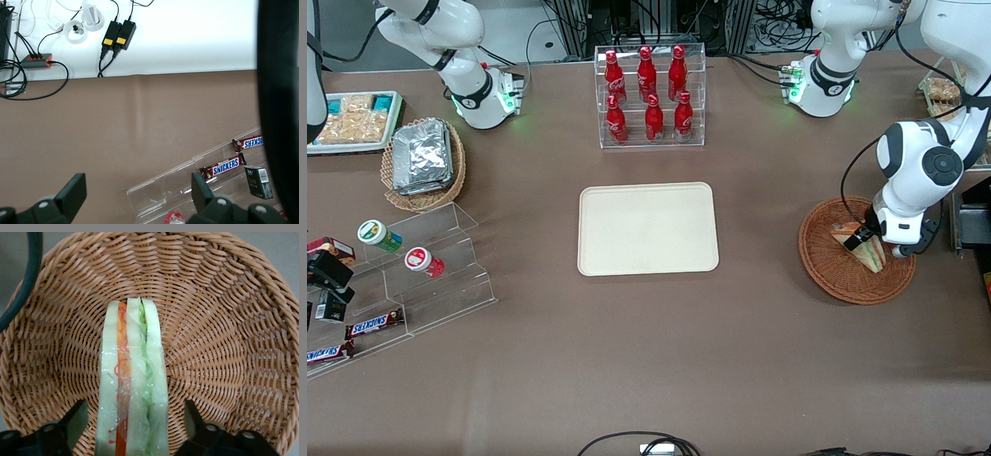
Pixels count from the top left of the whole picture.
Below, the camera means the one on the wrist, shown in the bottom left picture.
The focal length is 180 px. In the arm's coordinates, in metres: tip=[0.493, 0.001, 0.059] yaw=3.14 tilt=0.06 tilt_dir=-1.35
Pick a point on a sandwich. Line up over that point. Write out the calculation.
Sandwich: at (131, 386)
Spot straight below the gripper: (137, 404)
Error right in the image ≈ -0.001 m
Error up in the image ≈ 0.027 m
Image right, in the arm's axes = (cos(yaw), sin(yaw)) = (cos(3.14), sin(3.14)) = (-1.000, 0.002)
Image up, in the arm's axes = (-sin(yaw), cos(yaw)) = (-0.002, -1.000)
Move = error right × image right + error up × image up = -0.001 × (-1.000, 0.002) + 0.027 × (-0.002, -1.000) = (0.001, -0.027) m
Goal = tip + move = (0.493, 0.001) + (0.001, -0.027) = (0.494, -0.026) m
Length of the move = √(0.001² + (-0.027)²) = 0.027 m
Lined up already (within 0.02 m)? 0.027 ≥ 0.02, so no
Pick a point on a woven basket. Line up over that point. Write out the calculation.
Woven basket: at (224, 325)
Spot straight below the gripper: (137, 404)
Error right in the image ≈ 0.094 m
Error up in the image ≈ 0.069 m
Image right, in the arm's axes = (cos(yaw), sin(yaw)) = (cos(3.14), sin(3.14)) = (-1.000, 0.002)
Image up, in the arm's axes = (-sin(yaw), cos(yaw)) = (-0.002, -1.000)
Move = error right × image right + error up × image up = 0.094 × (-1.000, 0.002) + 0.069 × (-0.002, -1.000) = (-0.094, -0.069) m
Goal = tip + move = (0.493, 0.001) + (-0.094, -0.069) = (0.399, -0.068) m
Length of the move = √((-0.094)² + (-0.069)²) = 0.117 m
Lined up already (within 0.02 m)? 0.117 ≥ 0.02, so no
